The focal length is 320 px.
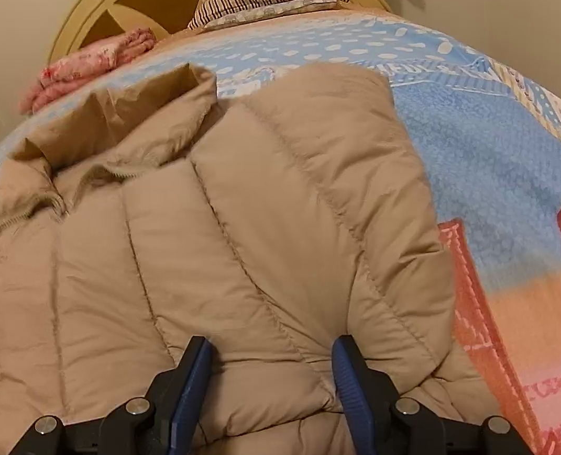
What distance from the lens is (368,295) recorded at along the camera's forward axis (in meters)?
0.104

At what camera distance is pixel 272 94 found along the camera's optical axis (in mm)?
186

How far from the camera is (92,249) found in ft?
0.495

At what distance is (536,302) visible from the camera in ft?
0.368

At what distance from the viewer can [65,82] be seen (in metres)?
0.984

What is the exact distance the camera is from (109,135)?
12.19 inches

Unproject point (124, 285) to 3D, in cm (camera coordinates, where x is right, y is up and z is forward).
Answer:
(-7.2, -2.6, 13.4)

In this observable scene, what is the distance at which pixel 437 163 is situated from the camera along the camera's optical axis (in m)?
0.201

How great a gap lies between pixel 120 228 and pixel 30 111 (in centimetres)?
143.9

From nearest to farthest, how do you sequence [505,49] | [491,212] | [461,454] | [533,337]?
[461,454], [533,337], [491,212], [505,49]

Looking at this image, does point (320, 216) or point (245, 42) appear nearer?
point (320, 216)

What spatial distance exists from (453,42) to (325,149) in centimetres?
53.9

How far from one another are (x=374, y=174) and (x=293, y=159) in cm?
3.8

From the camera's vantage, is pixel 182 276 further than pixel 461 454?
Yes

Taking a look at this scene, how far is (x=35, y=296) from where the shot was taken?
133mm

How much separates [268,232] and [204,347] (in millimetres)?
52

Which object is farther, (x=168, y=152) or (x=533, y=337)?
(x=168, y=152)

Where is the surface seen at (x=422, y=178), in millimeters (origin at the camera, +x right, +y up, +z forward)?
(60, 22, 125)

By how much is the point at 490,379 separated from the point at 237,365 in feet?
0.320

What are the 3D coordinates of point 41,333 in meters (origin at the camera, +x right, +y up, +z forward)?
(-0.116, -0.049, 0.117)

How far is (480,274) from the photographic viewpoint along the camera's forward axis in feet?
0.432

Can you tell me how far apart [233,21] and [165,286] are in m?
1.264

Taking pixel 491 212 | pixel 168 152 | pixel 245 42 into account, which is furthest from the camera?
pixel 245 42
